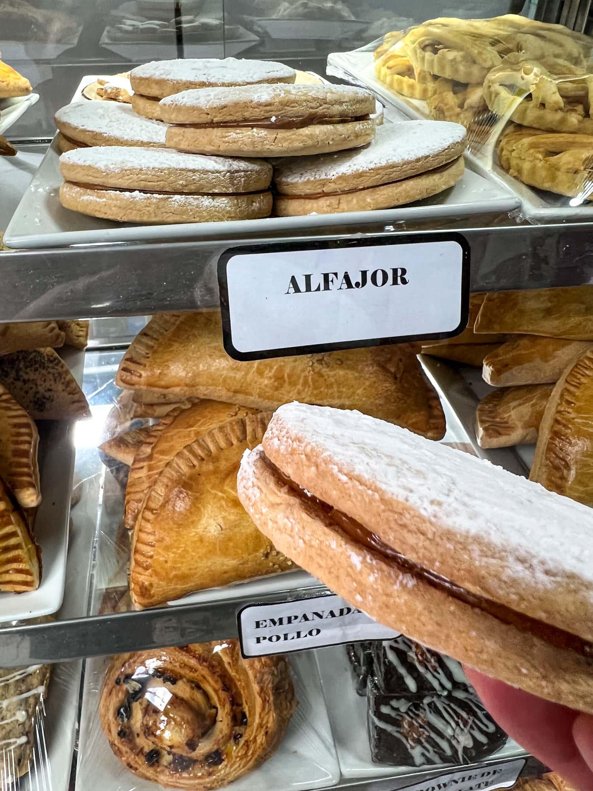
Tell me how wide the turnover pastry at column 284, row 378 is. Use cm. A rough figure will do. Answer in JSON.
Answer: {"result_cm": 17}
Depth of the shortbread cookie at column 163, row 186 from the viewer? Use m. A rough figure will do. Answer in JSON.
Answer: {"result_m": 0.36}
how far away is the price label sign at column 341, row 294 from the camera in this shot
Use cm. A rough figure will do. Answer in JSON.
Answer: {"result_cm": 37}
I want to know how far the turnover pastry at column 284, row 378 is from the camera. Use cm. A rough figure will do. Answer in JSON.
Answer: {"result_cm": 47}
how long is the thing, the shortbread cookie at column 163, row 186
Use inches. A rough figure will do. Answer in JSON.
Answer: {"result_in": 3}
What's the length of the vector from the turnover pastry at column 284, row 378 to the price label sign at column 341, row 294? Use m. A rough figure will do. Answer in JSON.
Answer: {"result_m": 0.11}
